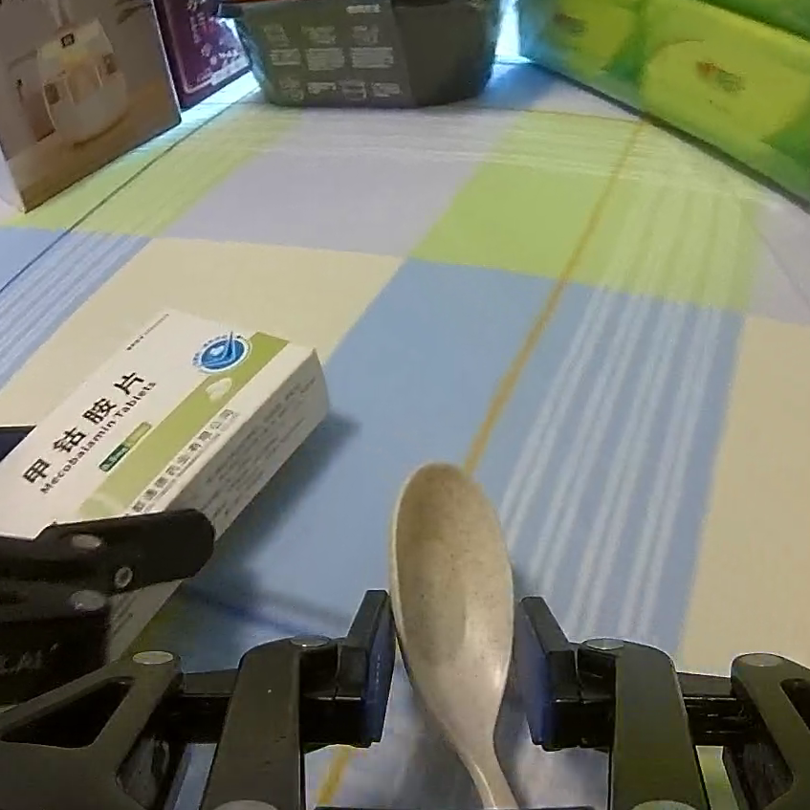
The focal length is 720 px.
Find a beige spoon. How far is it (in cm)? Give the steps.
Position in the image: (452, 580)
Endpoints: (451, 465), (453, 749)
Apparent span = sqrt((453 - 451)**2 + (749 - 465)**2) = 284 px
Actual span ~ 5.9 cm
Depth = focal length * actual span / apparent span = 720 * 5.9 / 284 = 15.0 cm
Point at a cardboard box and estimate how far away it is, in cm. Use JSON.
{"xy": [37, 23], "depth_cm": 32.4}
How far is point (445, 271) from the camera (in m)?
0.30
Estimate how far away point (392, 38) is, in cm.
37.4
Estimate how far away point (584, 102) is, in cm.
41.1
